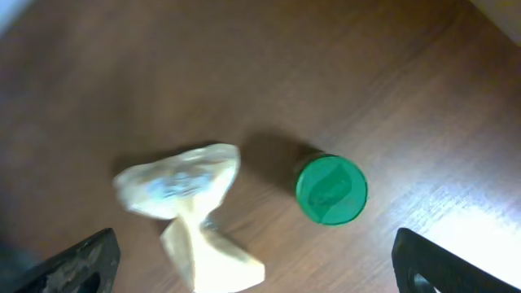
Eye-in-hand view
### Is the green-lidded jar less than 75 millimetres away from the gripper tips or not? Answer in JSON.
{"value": false}

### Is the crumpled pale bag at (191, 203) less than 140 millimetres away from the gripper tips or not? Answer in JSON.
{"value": false}

